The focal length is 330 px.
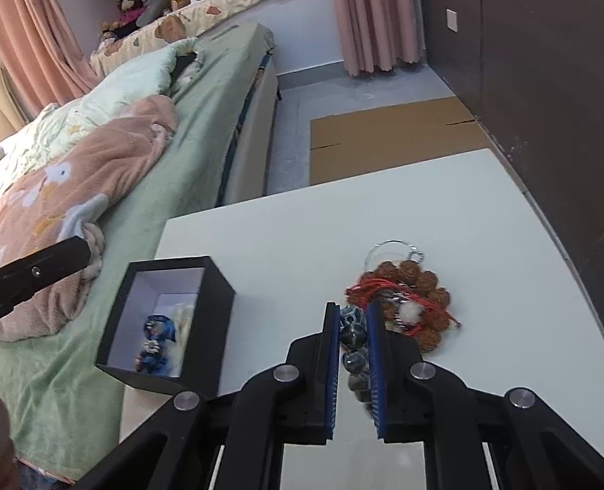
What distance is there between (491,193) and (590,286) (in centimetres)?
57.6

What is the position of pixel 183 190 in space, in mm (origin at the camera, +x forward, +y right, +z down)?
(525, -204, -89)

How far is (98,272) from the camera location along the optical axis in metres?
0.42

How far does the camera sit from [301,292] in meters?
0.31

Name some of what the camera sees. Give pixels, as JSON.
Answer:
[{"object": "grey bead bracelet", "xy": [355, 343]}]

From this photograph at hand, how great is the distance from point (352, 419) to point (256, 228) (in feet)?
0.78

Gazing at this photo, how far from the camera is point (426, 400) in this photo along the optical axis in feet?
0.23

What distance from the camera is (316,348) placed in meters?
0.09

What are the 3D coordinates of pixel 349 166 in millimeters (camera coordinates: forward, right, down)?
(1127, 164, -278)

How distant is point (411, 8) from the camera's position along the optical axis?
48.72 inches

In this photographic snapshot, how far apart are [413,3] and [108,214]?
160.7cm

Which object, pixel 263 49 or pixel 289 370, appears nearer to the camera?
pixel 289 370

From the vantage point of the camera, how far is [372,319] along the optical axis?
0.353 ft

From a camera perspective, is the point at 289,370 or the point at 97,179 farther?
the point at 97,179

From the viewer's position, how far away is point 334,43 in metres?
1.53

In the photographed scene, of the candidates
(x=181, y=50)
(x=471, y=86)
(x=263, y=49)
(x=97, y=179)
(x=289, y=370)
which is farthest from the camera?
(x=263, y=49)

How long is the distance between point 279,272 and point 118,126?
53.3cm

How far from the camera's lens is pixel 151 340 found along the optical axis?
280 millimetres
